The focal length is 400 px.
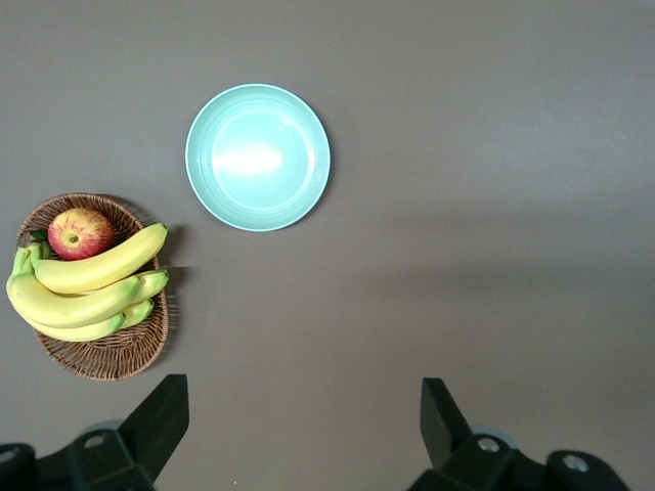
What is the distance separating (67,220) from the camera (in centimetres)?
51.2

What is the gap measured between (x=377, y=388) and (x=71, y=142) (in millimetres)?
583

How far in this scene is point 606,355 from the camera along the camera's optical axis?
0.61 m

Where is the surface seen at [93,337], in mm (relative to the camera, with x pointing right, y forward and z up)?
(-318, 527, -117)

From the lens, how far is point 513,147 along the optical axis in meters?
0.56

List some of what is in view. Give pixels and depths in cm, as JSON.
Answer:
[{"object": "wicker basket", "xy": [103, 357], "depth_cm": 60.4}, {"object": "pale mint-green plate", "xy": [259, 157], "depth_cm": 55.9}]

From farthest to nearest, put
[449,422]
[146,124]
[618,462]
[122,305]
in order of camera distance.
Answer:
[618,462], [146,124], [122,305], [449,422]

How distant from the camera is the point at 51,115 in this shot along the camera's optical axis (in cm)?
55.8

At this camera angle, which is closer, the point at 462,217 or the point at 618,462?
the point at 462,217

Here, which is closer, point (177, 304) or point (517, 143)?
point (517, 143)

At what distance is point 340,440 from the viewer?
637 millimetres

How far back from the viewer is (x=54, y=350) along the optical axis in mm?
586

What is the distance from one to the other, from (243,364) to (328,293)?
0.578 feet

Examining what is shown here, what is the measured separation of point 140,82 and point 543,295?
0.66 meters

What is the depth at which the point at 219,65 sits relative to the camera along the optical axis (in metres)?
0.55

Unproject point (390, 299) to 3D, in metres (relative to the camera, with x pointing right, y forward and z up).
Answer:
(0.090, 0.597, -0.074)

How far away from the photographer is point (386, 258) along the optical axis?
58.7 cm

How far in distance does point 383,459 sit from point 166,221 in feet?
1.67
